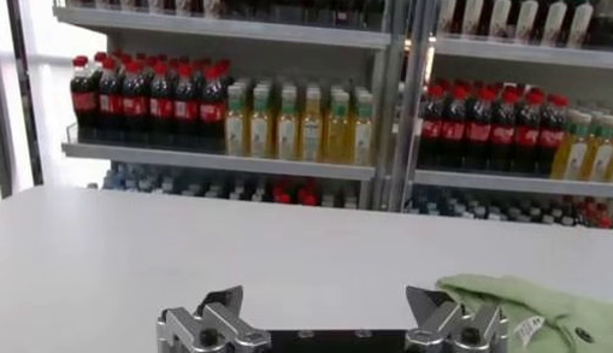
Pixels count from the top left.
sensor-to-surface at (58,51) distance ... 1.703 m.
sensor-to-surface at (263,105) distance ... 1.124 m.
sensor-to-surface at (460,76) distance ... 1.407 m.
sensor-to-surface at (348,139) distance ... 1.157 m.
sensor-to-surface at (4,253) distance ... 0.415 m.
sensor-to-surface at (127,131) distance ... 1.139 m.
